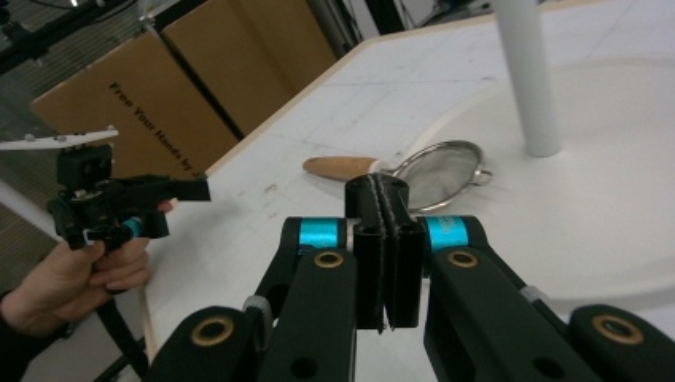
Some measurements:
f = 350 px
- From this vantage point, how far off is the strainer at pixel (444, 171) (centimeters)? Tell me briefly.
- Relative to the camera, the strainer at pixel (444, 171) sits at a depth of 24.6cm.
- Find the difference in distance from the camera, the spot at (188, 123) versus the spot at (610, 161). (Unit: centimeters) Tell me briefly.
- The depth of the spot at (188, 123) exceeds that of the spot at (610, 161) by 163.6cm.
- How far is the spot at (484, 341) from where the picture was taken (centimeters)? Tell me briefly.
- The estimated depth of the spot at (484, 341) from the camera is 5.0cm.
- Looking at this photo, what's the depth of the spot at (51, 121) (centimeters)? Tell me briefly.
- The estimated depth of the spot at (51, 121) from the camera is 153.0cm.
